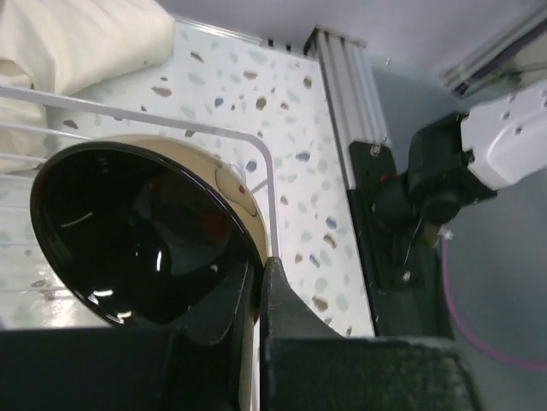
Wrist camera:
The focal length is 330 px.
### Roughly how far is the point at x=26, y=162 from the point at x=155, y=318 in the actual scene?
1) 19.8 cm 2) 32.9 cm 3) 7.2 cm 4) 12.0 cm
1)

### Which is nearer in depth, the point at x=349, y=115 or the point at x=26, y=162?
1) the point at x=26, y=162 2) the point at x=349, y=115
1)

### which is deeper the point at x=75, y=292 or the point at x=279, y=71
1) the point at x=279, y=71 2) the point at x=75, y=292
1)

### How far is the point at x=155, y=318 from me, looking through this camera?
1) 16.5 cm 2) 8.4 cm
1)

